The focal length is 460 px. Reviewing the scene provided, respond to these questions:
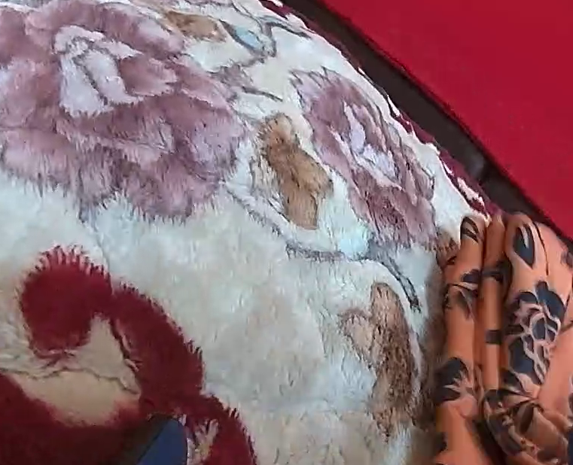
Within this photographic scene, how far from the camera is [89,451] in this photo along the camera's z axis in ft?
0.30

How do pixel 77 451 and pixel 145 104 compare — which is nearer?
pixel 77 451

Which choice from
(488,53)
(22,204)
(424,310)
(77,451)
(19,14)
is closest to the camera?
(77,451)

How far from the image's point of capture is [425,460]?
169 millimetres

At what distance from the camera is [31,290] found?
102mm

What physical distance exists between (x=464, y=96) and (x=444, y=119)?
3.3 cm

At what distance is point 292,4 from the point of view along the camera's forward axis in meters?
0.43

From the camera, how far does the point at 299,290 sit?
16.2 centimetres

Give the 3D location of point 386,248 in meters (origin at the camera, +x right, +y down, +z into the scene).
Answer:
(0.049, 0.008, 0.223)

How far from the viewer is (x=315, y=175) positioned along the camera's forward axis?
208 mm

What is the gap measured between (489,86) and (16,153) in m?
0.45

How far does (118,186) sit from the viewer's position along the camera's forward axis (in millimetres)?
133

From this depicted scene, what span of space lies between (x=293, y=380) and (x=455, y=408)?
0.07 m

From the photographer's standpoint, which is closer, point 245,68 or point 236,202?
point 236,202

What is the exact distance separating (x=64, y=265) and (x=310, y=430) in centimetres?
9.0

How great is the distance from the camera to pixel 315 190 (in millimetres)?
203

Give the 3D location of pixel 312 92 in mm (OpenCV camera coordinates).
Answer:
(13, -80, 256)

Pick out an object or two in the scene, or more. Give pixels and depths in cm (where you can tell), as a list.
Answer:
- blanket [149, 220]: 13.3 cm
- garment [540, 341]
- red cushion [526, 33]: 43.1 cm
